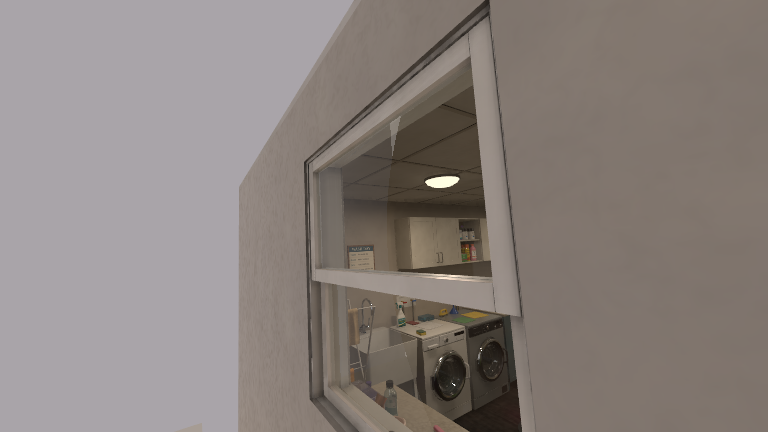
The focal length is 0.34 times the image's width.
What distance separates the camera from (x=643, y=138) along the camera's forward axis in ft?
0.83

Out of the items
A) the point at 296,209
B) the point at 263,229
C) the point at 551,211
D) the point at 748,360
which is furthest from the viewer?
the point at 263,229

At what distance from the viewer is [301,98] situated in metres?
1.09

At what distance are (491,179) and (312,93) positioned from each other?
802mm

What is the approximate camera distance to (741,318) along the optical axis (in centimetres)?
20.6

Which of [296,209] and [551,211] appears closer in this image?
[551,211]

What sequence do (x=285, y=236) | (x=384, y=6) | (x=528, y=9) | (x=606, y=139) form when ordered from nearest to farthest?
1. (x=606, y=139)
2. (x=528, y=9)
3. (x=384, y=6)
4. (x=285, y=236)

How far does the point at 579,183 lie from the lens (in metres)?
0.29

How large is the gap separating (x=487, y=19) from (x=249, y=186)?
6.708ft

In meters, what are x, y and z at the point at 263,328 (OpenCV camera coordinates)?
(-0.679, 0.634, 1.595)

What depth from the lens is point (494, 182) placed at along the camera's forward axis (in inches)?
15.51

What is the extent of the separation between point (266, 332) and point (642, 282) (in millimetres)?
1644

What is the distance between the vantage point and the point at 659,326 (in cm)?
24.2

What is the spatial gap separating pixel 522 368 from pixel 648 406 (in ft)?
0.51

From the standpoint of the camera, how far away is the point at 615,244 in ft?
0.88

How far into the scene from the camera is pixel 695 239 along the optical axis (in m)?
0.23

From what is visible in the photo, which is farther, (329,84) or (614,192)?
(329,84)

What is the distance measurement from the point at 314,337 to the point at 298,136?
29.52 inches

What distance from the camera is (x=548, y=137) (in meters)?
0.32

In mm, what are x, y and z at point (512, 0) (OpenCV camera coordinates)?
(164, -275, 361)

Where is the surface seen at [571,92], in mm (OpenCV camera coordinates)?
(200, -132, 302)

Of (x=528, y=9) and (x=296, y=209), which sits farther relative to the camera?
(x=296, y=209)

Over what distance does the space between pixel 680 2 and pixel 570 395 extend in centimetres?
37.5
